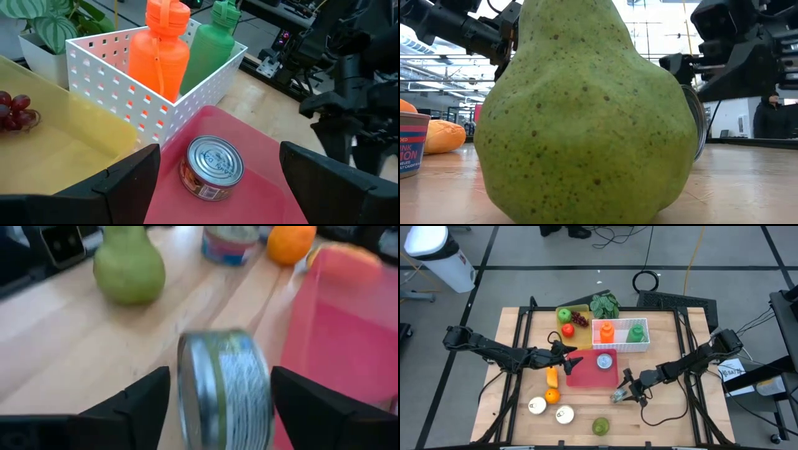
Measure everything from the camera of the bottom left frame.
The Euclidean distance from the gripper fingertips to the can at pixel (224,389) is 0.018 m.
